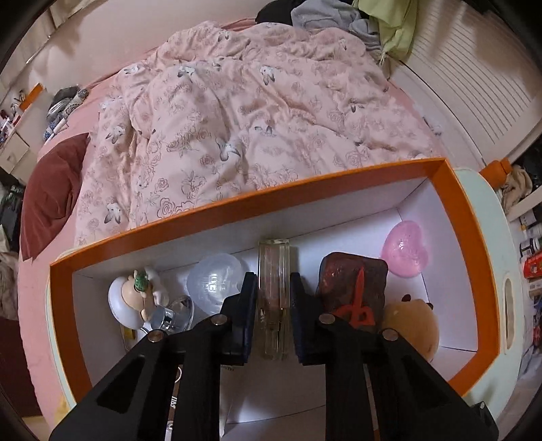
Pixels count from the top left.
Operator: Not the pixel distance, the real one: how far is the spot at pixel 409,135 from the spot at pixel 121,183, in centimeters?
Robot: Approximately 71.3 cm.
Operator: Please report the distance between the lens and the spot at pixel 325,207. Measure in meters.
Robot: Around 0.107 m.
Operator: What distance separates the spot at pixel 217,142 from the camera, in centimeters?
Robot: Somewhere near 33.9 cm.
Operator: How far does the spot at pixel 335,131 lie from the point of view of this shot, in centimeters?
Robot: 44.1 cm.
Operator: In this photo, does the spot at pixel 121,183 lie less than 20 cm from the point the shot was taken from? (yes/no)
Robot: No
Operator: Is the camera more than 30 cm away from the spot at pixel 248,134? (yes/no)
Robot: Yes
